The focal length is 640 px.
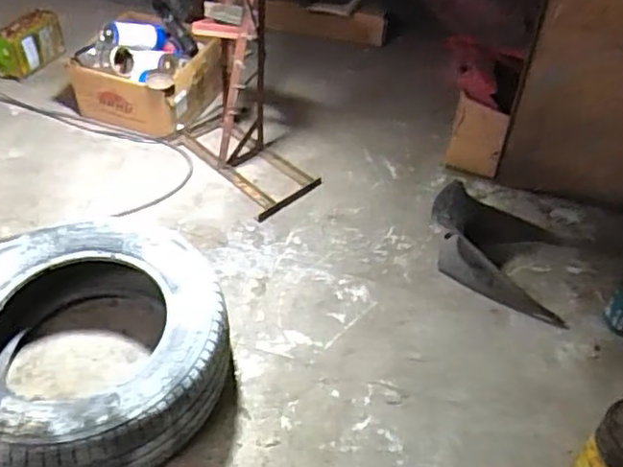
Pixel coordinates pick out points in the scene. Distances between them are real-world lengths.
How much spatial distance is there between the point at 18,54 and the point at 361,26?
49.82 inches

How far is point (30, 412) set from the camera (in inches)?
46.86

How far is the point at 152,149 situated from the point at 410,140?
829 millimetres

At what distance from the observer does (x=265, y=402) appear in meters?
1.430

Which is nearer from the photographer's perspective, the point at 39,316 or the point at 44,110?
the point at 39,316

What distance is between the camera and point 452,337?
5.099 ft

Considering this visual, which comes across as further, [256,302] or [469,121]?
[469,121]

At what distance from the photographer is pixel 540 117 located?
1590 millimetres

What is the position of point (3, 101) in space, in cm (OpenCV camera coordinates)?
(-107.7, -46.3, 221.9)

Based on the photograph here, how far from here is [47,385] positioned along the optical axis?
146.8 centimetres

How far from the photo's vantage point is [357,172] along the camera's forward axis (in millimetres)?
2012

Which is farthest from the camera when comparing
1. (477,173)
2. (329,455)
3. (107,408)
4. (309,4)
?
(309,4)

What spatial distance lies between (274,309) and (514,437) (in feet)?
2.066

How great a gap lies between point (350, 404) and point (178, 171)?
918mm

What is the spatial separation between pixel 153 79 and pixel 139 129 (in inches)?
7.41

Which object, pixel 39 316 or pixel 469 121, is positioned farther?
pixel 469 121

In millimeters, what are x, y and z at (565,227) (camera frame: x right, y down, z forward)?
(745, -17, 1878)

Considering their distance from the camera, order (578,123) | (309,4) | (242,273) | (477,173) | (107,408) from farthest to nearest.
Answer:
(309,4)
(477,173)
(242,273)
(578,123)
(107,408)

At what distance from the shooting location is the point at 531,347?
60.37 inches

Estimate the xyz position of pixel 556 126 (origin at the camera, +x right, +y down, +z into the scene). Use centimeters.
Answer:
(59.8, -26.3, 156.6)

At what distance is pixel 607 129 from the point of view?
1.521 meters

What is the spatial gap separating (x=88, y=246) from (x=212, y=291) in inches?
12.63

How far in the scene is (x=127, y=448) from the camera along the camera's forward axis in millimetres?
1181
